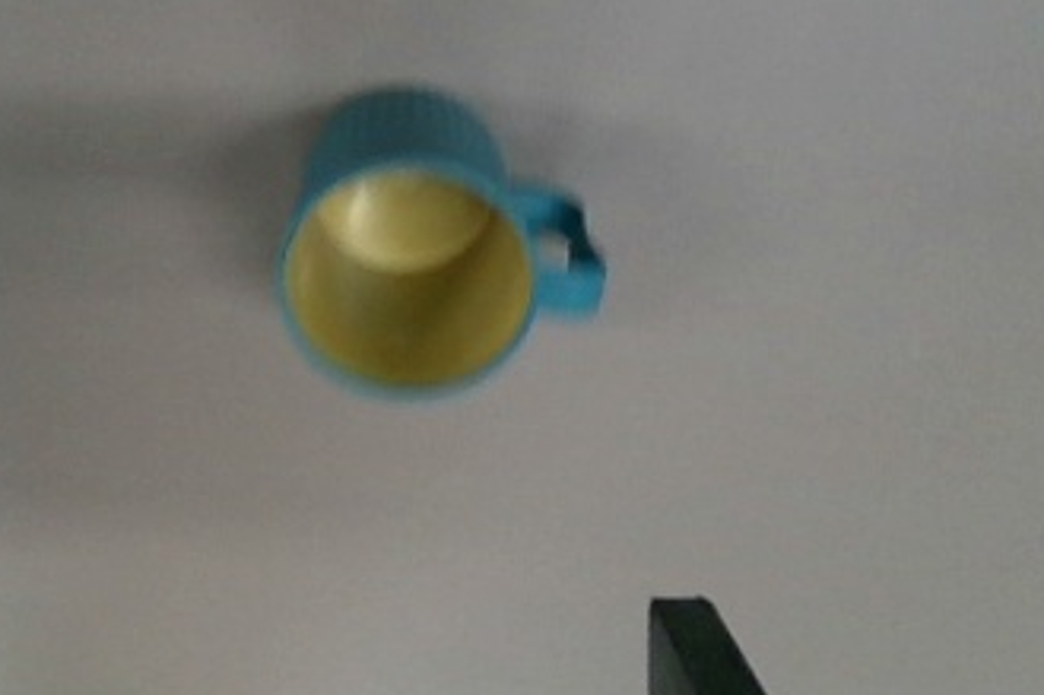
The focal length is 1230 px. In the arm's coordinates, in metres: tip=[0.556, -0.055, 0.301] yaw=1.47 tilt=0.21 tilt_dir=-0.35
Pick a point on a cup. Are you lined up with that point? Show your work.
Cup: pixel (420, 264)
Where the gripper would land: (376, 73)
Offset right in the picture ≈ 0.018 m
Offset up in the picture ≈ -0.076 m
Picture right, in the arm's axes = (cos(yaw), sin(yaw)) = (cos(1.47), sin(1.47)) = (0.101, 0.995)
Picture up, in the arm's axes = (-sin(yaw), cos(yaw)) = (-0.995, 0.101)
Move = offset right · picture right + offset up · picture up = 0.018 · (0.101, 0.995) + (-0.076) · (-0.995, 0.101) = (0.077, 0.010) m
New position = tip + move = (0.556, -0.055) + (0.077, 0.010) = (0.633, -0.045) m
Distance to move = √(0.077² + 0.010²) = 0.078 m
Lined up (within 0.02 m)? 0.078 ≥ 0.02, so no
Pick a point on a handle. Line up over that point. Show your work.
Handle: pixel (569, 290)
Where the gripper would land: (376, 73)
Offset right in the picture ≈ 0.070 m
Offset up in the picture ≈ -0.067 m
Picture right, in the arm's axes = (cos(yaw), sin(yaw)) = (cos(1.47), sin(1.47)) = (0.101, 0.995)
Picture up, in the arm's axes = (-sin(yaw), cos(yaw)) = (-0.995, 0.101)
Move = offset right · picture right + offset up · picture up = 0.070 · (0.101, 0.995) + (-0.067) · (-0.995, 0.101) = (0.074, 0.063) m
New position = tip + move = (0.556, -0.055) + (0.074, 0.063) = (0.630, 0.008) m
Distance to move = √(0.074² + 0.063²) = 0.097 m
Lined up already (within 0.02 m)? 0.097 ≥ 0.02, so no
